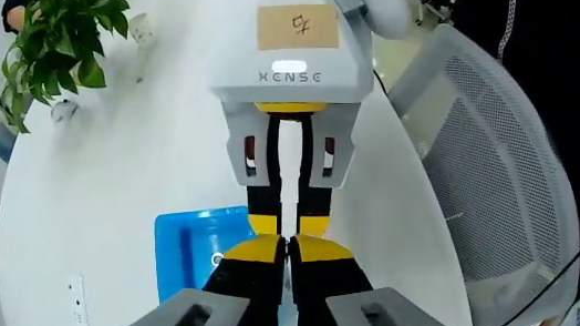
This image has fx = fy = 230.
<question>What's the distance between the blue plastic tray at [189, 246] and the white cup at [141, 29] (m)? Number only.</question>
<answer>0.556</answer>
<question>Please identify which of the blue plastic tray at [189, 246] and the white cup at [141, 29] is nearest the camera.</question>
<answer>blue plastic tray</answer>
